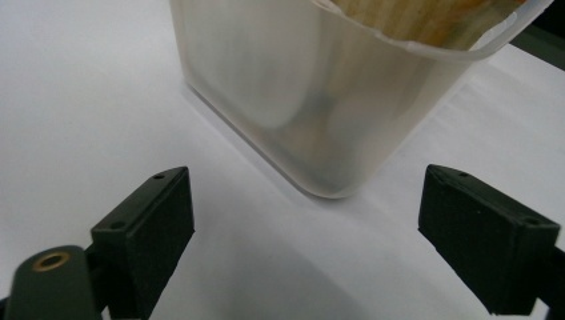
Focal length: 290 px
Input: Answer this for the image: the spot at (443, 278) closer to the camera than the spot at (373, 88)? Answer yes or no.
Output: No
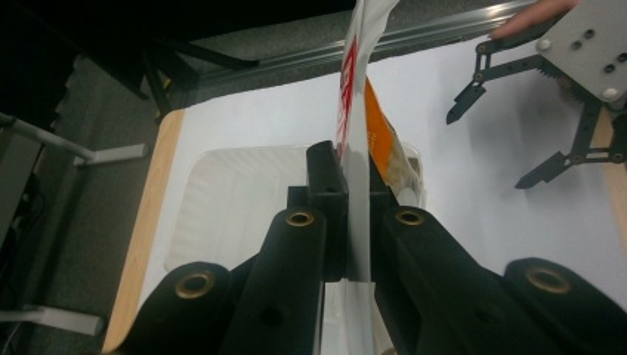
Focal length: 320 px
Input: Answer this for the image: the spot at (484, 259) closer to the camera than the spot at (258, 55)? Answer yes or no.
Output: Yes
